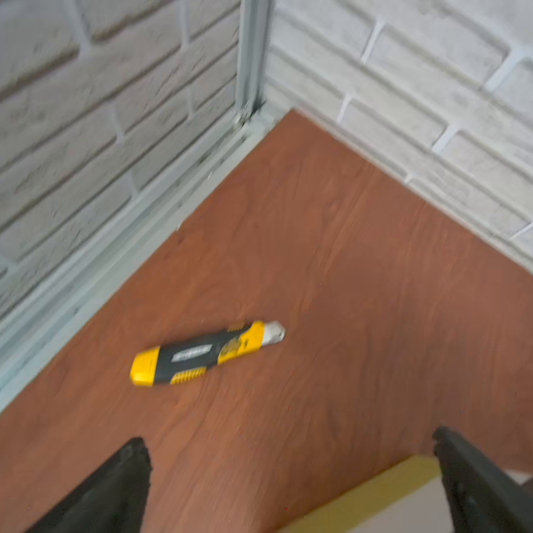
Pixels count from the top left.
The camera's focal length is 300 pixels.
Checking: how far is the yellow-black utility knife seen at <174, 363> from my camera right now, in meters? 0.299 meters
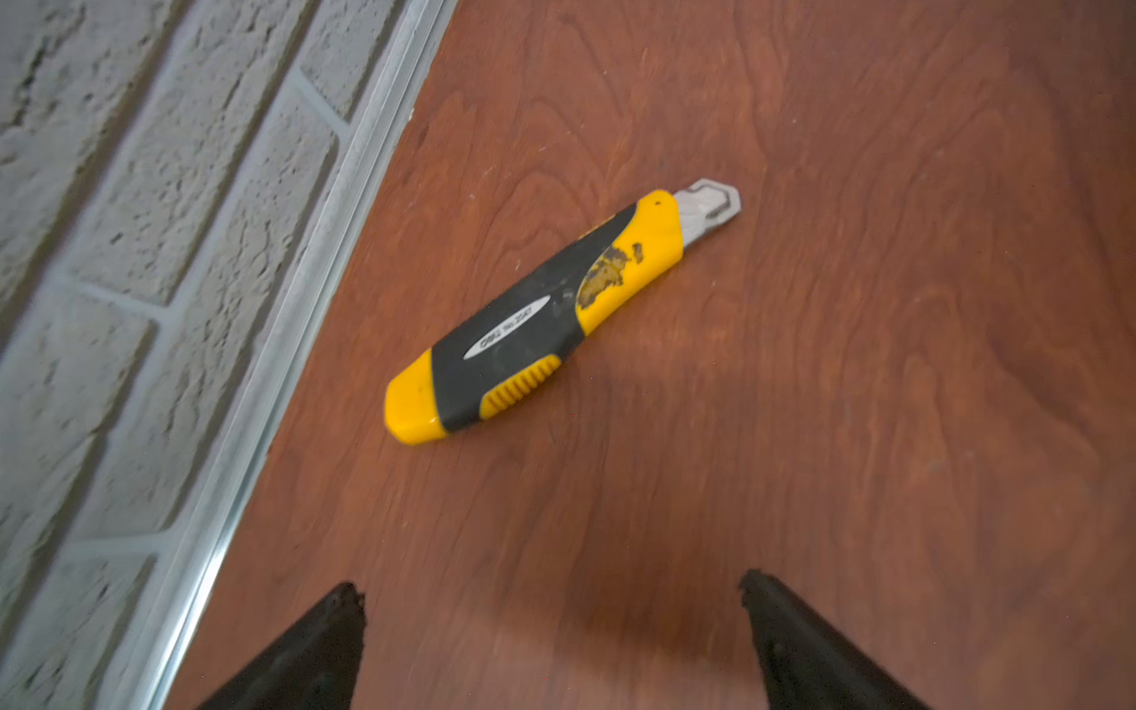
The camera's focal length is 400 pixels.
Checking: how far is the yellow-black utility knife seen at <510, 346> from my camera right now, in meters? 0.148 meters
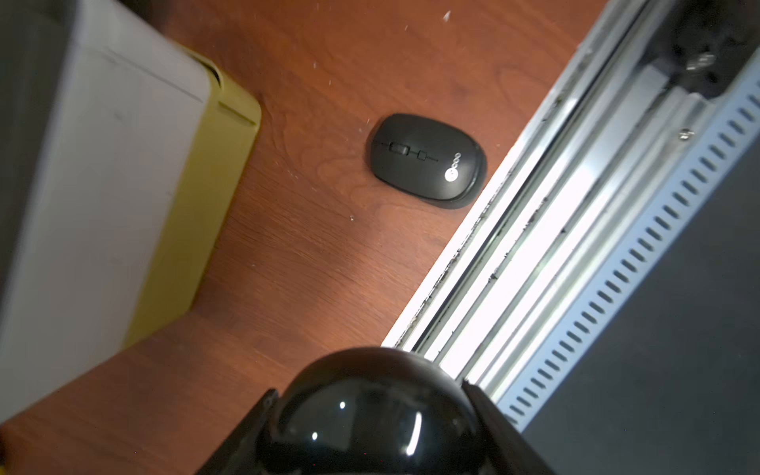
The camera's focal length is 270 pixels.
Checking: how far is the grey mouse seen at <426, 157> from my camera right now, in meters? 0.214 meters
